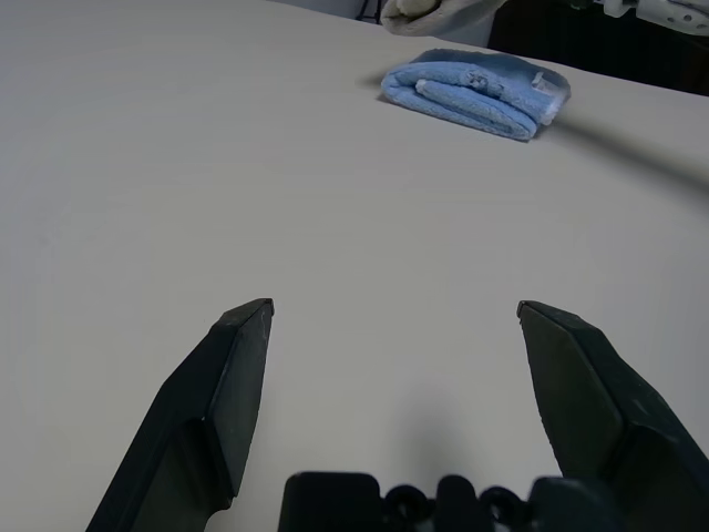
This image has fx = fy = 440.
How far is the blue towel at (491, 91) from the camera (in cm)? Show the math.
Actual span: about 17.2 cm
Endpoints: (399, 65), (557, 110)
Span in the image = sqrt((557 - 399)^2 + (110 - 65)^2) = 164 px
Distance from the camera = focal length * actual span / span in the image = 440 * 17.2 / 164 = 46.1 cm
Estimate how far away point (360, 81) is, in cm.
54.2
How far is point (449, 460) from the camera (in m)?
0.17
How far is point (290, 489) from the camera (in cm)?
6.2
